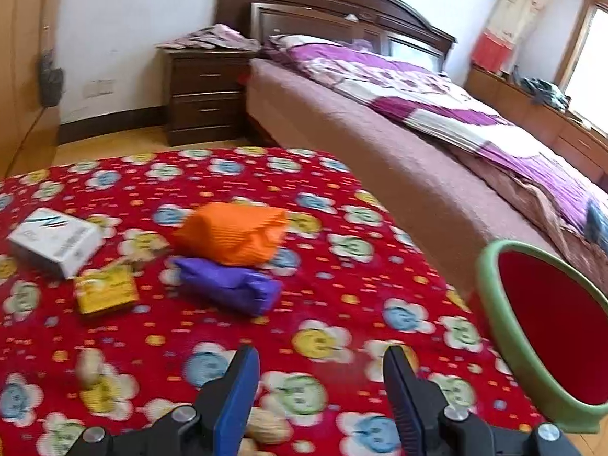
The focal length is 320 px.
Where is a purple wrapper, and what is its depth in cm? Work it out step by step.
Location: (229, 284)
Edges: (216, 304), (228, 267)
Size in pixels = sqrt((228 - 216)**2 + (304 - 267)**2) = 39 px
True size ~ 2.6 cm
Depth = focal length * true size / size in pixels = 320 * 2.6 / 39 = 21.3 cm
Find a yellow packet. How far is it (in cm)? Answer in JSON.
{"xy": [106, 290], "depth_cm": 18.1}
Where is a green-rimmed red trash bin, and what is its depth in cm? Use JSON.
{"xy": [491, 301], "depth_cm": 25.8}
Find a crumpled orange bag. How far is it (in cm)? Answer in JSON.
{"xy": [229, 233], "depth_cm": 21.9}
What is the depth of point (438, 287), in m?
0.278
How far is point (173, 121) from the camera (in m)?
1.373
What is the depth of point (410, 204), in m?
0.827
